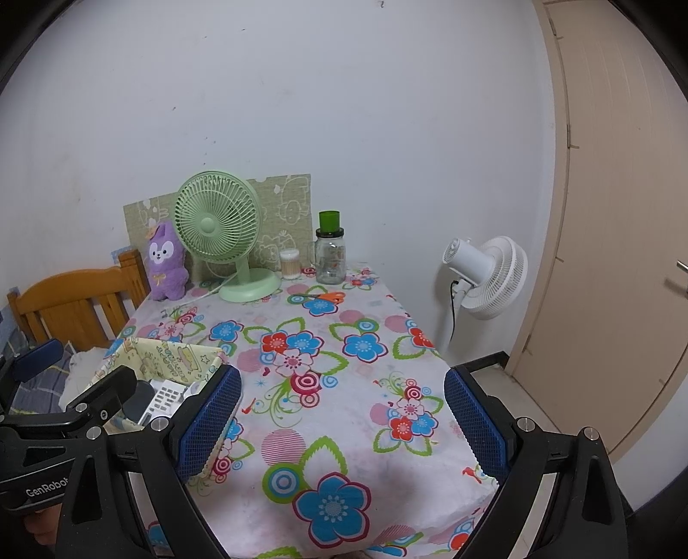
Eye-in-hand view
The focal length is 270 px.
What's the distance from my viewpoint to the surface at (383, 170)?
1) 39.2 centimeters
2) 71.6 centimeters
2) 71.6 centimeters

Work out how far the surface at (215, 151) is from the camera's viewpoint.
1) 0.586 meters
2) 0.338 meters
1) 0.586 meters

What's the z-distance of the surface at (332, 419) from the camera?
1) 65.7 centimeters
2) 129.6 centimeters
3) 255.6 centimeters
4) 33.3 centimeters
4) 33.3 centimeters

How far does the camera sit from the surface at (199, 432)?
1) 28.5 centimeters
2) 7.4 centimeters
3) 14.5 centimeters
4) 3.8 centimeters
2) 7.4 centimeters

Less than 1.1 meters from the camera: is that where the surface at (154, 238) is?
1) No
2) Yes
2) Yes

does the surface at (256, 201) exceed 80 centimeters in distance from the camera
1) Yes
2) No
2) No

